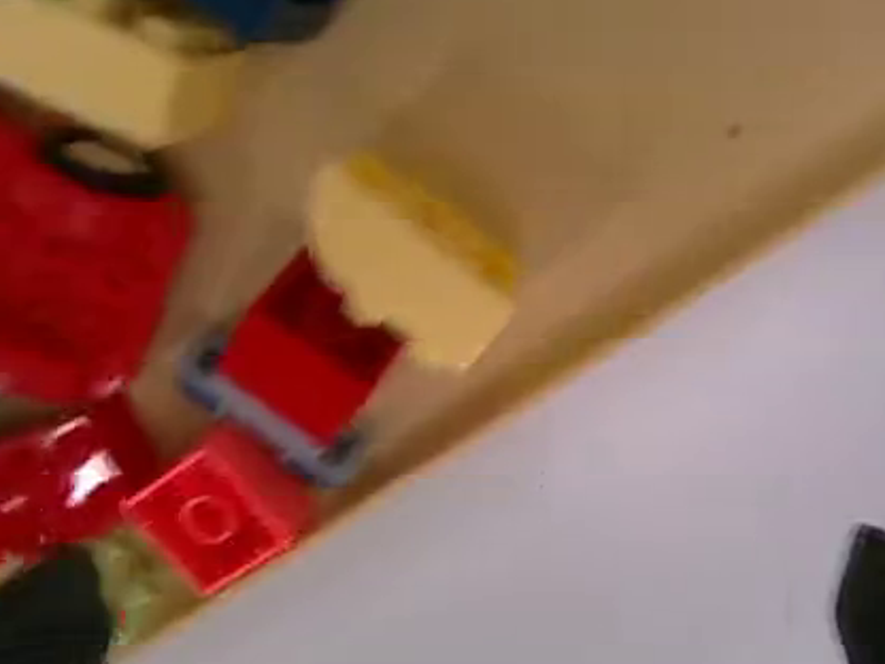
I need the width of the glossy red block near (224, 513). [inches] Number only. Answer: 1.4
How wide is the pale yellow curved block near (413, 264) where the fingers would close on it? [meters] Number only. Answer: 0.032
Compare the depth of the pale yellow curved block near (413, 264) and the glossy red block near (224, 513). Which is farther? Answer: glossy red block
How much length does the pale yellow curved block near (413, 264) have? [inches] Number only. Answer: 1.8
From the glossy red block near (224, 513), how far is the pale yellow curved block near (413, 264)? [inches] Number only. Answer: 3.5
